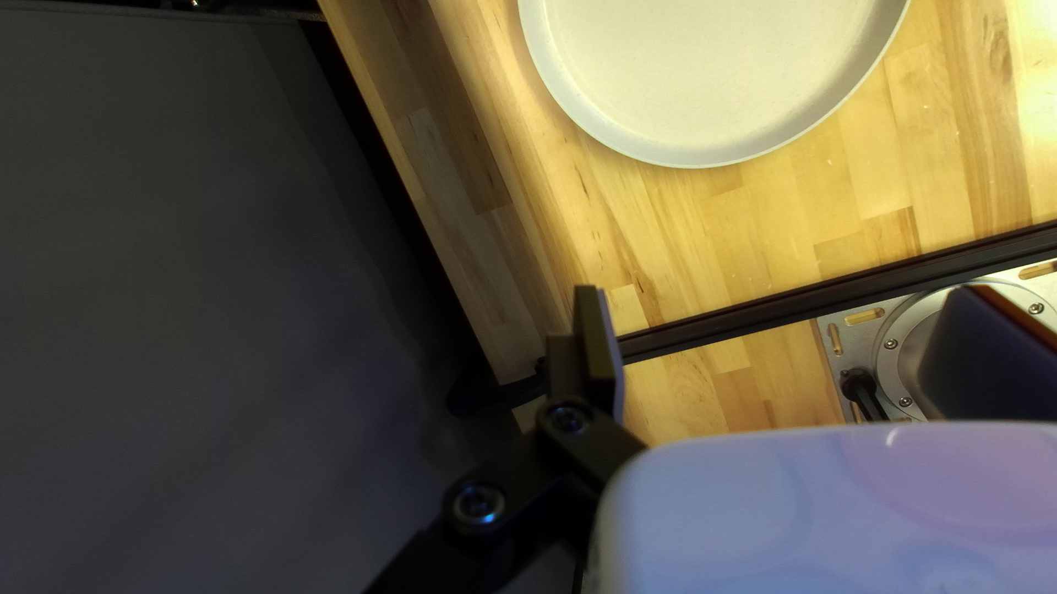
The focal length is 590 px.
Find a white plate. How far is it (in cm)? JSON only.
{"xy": [704, 78], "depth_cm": 42.1}
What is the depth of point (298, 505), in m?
0.405
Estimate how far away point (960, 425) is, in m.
0.080
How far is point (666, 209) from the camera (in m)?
0.464
